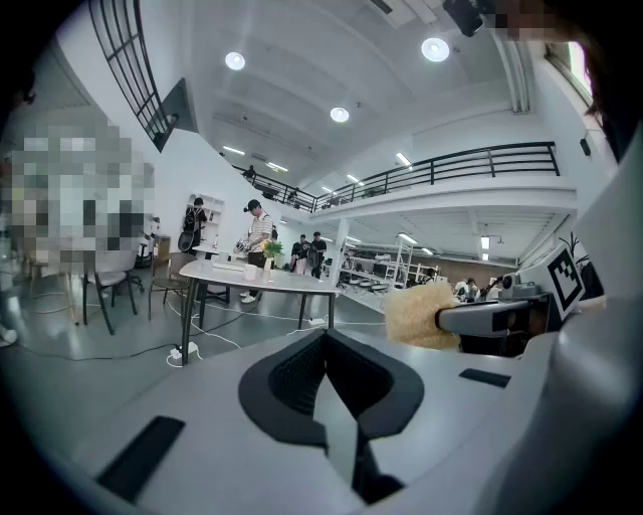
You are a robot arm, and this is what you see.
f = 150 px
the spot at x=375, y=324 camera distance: 262.6 cm.
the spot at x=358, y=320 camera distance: 268.8 cm.
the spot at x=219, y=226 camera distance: 359.1 cm.
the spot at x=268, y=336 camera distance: 165.4 cm.
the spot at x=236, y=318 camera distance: 183.1 cm.
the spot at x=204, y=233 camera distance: 333.6 cm.
